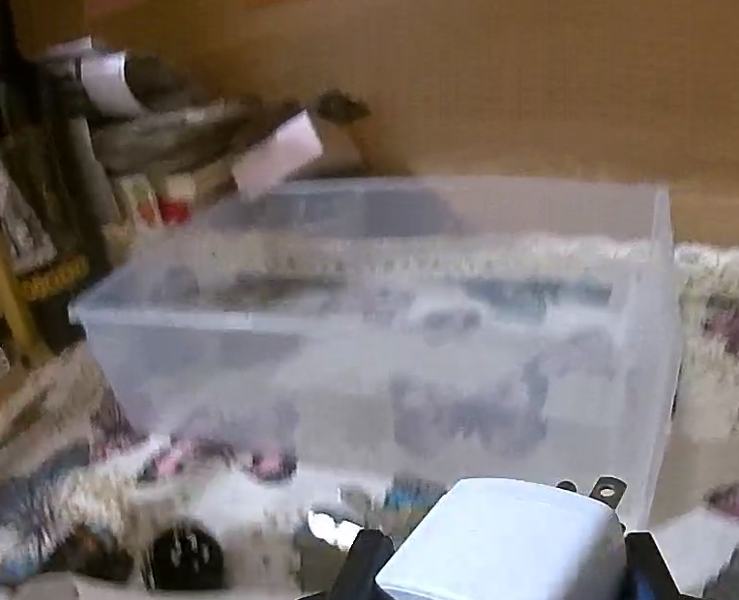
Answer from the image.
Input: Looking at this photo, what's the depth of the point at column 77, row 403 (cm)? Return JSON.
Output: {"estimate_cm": 32.8}
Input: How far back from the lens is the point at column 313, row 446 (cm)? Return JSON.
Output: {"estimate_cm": 23.7}
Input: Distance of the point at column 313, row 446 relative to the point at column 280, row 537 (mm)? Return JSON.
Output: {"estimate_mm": 41}
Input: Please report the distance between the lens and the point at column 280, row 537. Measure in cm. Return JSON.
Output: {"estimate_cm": 21.2}
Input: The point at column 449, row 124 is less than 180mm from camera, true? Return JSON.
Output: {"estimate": false}
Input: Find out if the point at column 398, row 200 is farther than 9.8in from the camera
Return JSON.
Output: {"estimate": true}
